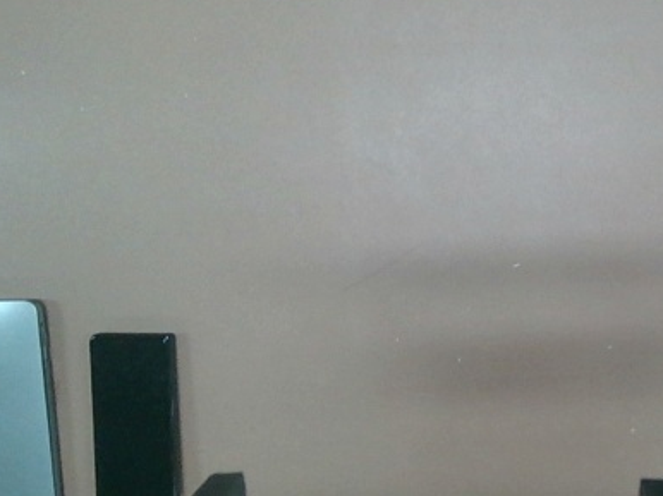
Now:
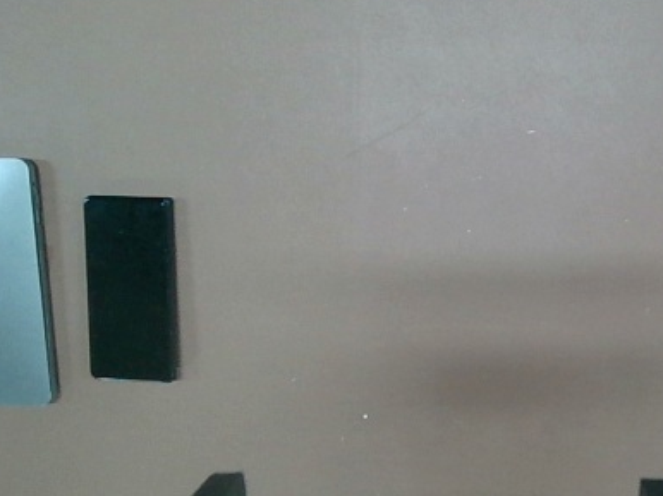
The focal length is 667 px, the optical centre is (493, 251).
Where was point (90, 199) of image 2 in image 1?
[95, 338]
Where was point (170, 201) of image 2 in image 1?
[172, 337]
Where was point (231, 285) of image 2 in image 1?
[231, 415]
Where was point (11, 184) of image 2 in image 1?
[19, 323]
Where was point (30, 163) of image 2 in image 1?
[37, 304]
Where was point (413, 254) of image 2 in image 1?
[406, 383]
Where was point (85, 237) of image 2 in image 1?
[90, 373]
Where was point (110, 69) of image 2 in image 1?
[114, 214]
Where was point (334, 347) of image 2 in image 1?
[332, 473]
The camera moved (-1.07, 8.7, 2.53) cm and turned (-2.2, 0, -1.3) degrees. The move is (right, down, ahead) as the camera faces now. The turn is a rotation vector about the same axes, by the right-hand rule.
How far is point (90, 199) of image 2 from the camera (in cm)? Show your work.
Match in image 1: (95, 338)
Lens distortion: small
Corrected for the turn = (95, 338) rotated by (2.2, 0, 1.3) degrees = (95, 303)
Parallax in y = 303 − 199 = 104 px
Pixels from centre = 303 − 251 = 52 px
Depth = (focal length × move down − pixels from centre × move ahead) ÷ parallax = (667 × 8.7 − 52 × 2.53) ÷ 104 = (5802.9 − 131.56) ÷ 104 = 5671.34 ÷ 104 = 54.5 cm
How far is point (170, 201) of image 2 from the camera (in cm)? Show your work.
Match in image 1: (172, 337)
Lens distortion: small
Corrected for the turn = (172, 337) rotated by (2.2, 0, 1.3) degrees = (172, 304)
Parallax in y = 304 − 201 = 103 px
Pixels from centre = 304 − 251 = 53 px
Depth = (focal length × move down − pixels from centre × move ahead) ÷ parallax = (667 × 8.7 − 53 × 2.53) ÷ 103 = (5802.9 − 134.09) ÷ 103 = 5668.81 ÷ 103 = 55.0 cm
